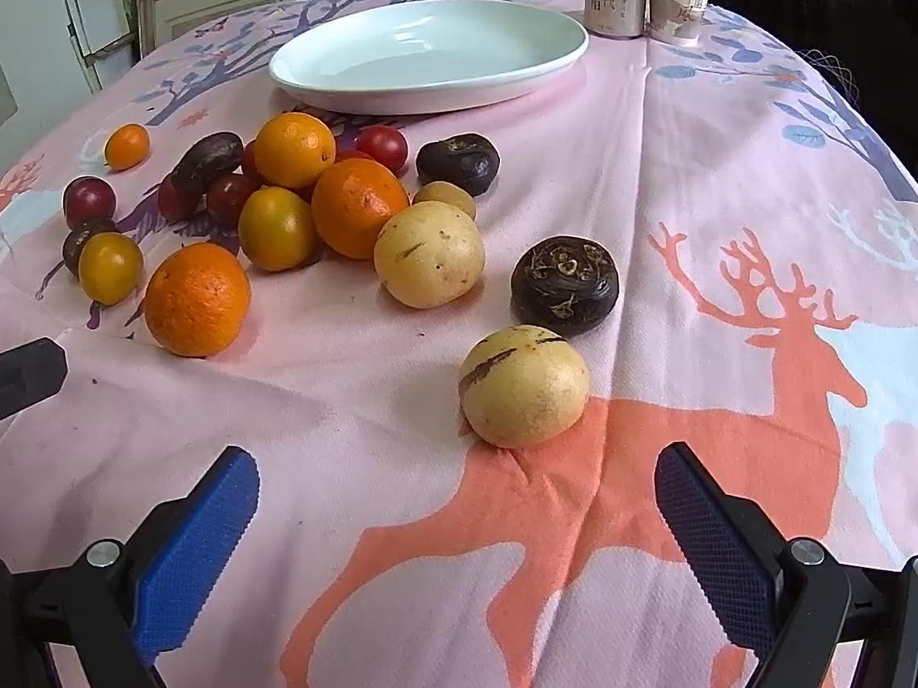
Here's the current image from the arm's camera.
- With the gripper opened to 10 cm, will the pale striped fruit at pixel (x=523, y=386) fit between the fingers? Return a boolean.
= True
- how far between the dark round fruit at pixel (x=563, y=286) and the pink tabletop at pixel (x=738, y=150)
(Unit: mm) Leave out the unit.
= 186
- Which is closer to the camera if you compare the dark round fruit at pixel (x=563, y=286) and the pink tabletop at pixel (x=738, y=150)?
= dark round fruit
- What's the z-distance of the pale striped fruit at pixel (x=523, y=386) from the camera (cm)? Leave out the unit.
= 13.9
